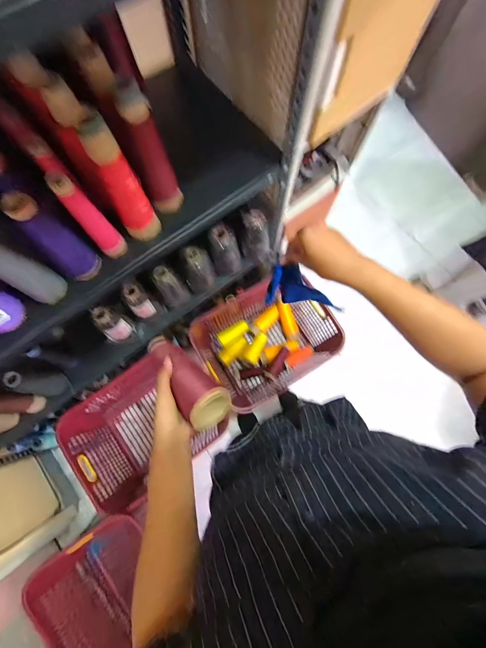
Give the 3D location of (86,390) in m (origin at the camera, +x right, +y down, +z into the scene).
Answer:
(-0.607, 0.260, 1.098)

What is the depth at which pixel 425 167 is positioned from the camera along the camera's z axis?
1.70 meters

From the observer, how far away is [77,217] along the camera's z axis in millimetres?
449

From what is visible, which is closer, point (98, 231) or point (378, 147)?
point (98, 231)

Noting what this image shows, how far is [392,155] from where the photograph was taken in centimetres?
177.7

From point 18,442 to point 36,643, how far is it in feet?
1.95

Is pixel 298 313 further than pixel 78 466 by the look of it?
Yes

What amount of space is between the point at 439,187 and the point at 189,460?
2053 mm

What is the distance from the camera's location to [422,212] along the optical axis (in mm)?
1823

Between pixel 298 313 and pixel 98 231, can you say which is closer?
pixel 98 231

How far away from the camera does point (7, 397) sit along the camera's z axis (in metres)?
0.71

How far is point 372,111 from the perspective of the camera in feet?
2.47

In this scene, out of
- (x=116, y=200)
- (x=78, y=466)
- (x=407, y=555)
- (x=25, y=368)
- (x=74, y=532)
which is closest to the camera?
(x=407, y=555)

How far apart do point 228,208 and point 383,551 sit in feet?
2.22

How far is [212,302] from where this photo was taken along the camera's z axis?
1.21 m

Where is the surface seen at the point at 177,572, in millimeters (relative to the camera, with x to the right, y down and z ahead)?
(-84, 322, 366)

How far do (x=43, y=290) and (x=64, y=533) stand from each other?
1.19 m

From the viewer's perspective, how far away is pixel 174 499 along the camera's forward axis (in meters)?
0.40

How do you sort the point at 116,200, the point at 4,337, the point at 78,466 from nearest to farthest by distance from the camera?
the point at 116,200
the point at 4,337
the point at 78,466

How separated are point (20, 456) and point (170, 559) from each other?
1007 mm

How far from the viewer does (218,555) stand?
1.247 feet

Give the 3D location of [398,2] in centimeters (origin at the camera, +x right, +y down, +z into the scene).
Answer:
(28.0, -57.9, 50.9)

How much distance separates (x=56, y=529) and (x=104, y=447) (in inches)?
12.12
